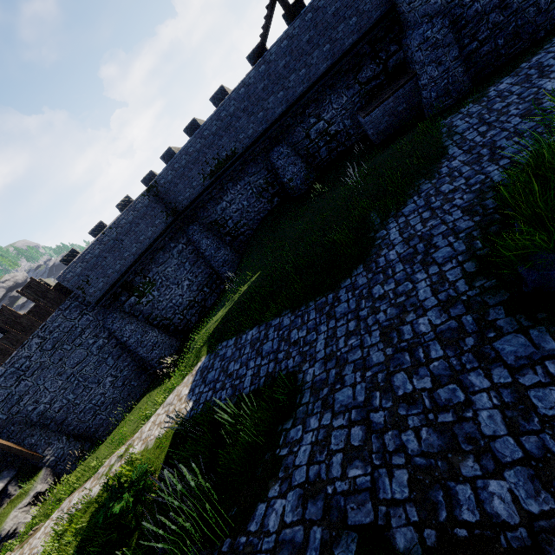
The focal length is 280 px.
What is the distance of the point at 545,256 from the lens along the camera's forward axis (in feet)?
13.7

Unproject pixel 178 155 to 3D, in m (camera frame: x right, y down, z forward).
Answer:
(-6.26, -7.68, 17.50)

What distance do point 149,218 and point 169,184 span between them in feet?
9.07

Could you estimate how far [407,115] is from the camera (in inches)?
541

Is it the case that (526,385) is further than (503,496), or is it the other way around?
(526,385)

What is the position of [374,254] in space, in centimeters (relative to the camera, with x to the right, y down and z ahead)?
(287, -68, 823)

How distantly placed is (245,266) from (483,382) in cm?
1466

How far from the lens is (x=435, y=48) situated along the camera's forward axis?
10.9 m

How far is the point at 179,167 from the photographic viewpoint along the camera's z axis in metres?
18.0

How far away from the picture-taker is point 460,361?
440cm

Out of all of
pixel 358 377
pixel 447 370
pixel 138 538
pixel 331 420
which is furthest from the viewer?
pixel 138 538

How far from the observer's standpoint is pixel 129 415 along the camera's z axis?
1698 cm

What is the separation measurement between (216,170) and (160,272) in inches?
329

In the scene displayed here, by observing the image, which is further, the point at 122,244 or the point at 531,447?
the point at 122,244

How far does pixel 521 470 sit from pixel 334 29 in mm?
17498

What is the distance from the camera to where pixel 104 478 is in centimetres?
1048

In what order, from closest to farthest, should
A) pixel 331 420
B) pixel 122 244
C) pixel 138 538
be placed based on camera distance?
pixel 331 420
pixel 138 538
pixel 122 244

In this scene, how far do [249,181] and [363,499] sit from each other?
17991 millimetres

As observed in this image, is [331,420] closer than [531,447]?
No

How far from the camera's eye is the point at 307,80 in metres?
14.7

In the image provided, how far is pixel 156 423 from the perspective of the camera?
1062 cm

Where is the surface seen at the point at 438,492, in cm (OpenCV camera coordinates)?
(192, 257, 330)

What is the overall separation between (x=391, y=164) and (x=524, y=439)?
10509 mm
